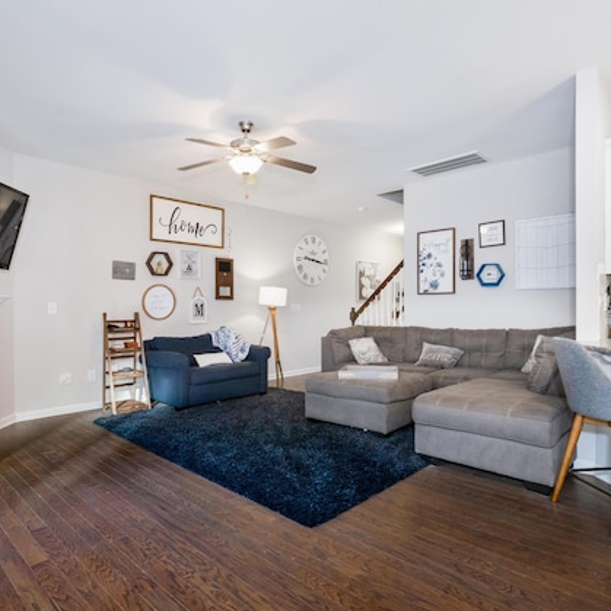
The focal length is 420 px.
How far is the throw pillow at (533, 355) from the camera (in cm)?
387.9
